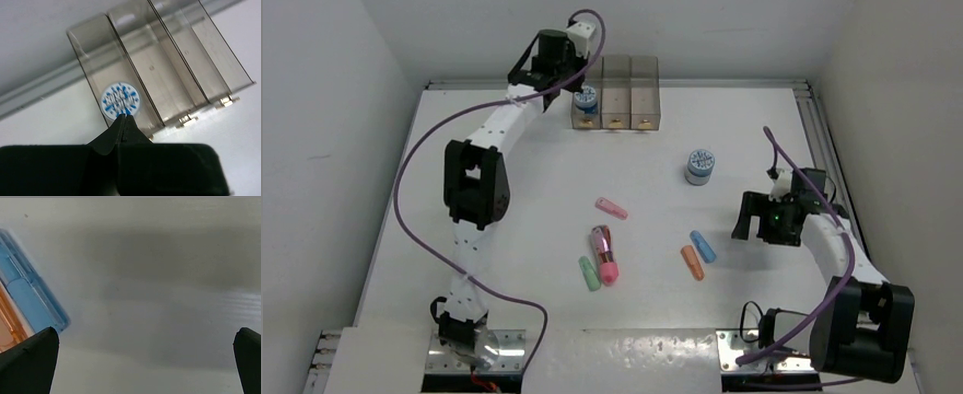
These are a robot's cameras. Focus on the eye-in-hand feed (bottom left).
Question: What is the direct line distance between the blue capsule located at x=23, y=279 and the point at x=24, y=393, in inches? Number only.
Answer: 4.5

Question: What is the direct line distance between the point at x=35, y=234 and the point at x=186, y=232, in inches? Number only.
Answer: 3.9

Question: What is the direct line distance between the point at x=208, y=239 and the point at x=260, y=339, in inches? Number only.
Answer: 2.8

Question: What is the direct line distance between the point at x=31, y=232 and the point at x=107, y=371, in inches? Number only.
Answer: 4.5

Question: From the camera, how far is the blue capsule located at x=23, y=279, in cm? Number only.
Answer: 21.0

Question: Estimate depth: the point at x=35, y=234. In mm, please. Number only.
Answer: 204

